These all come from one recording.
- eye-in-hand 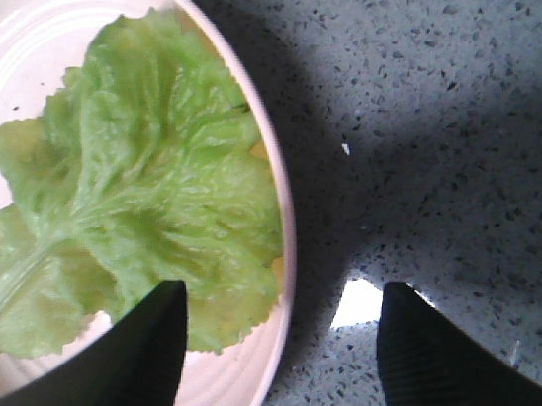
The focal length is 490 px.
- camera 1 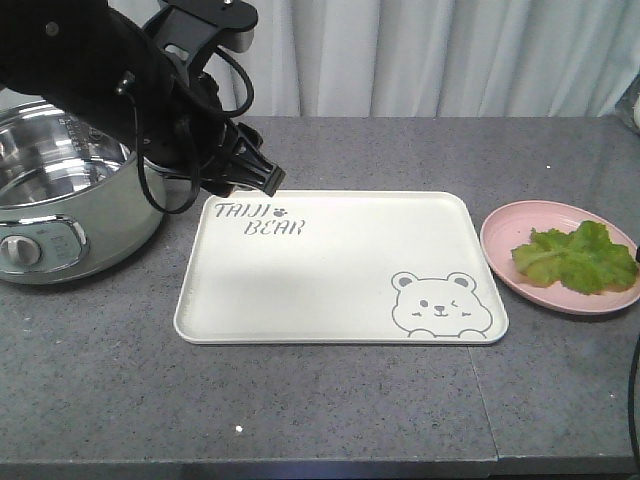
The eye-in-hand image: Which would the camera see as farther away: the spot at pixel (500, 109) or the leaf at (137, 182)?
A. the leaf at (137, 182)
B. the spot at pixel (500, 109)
A. the leaf at (137, 182)
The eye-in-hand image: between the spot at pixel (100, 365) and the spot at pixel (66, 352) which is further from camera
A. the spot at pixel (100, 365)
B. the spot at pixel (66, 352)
B. the spot at pixel (66, 352)
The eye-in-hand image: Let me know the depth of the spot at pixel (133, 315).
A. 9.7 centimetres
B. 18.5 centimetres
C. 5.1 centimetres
A. 9.7 centimetres
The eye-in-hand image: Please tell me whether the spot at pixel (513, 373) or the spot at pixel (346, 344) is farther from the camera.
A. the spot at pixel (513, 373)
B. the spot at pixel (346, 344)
B. the spot at pixel (346, 344)
